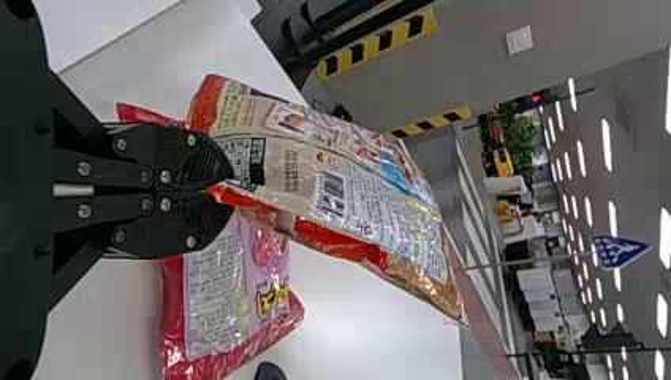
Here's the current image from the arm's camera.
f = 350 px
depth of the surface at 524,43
approximately 189.9 centimetres
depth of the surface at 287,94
approximately 54.3 centimetres
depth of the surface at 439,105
approximately 222.7 centimetres
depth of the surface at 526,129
approximately 922.0 centimetres
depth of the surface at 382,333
approximately 64.6 centimetres
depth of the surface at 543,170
approximately 1022.0 centimetres
